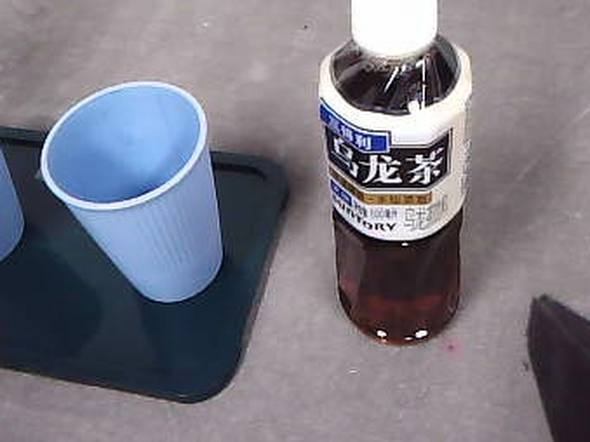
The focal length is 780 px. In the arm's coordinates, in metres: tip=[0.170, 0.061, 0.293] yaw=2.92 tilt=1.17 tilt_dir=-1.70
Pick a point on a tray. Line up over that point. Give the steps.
Tray: pixel (197, 359)
Where the gripper would land: below the image
Error right in the image ≈ -0.086 m
Error up in the image ≈ 0.144 m
Image right, in the arm's axes = (cos(yaw), sin(yaw)) = (cos(2.92), sin(2.92)) = (-0.976, 0.220)
Image up, in the arm's axes = (-sin(yaw), cos(yaw)) = (-0.220, -0.976)
Move = error right * image right + error up * image up = -0.086 * (-0.976, 0.220) + 0.144 * (-0.220, -0.976) = (0.052, -0.159) m
New position = tip + move = (0.170, 0.061) + (0.052, -0.159) = (0.222, -0.098) m
Length of the move = sqrt(0.052^2 + (-0.159)^2) = 0.167 m
Lined up before the move (within 0.02 m)? 0.167 >= 0.02, so no
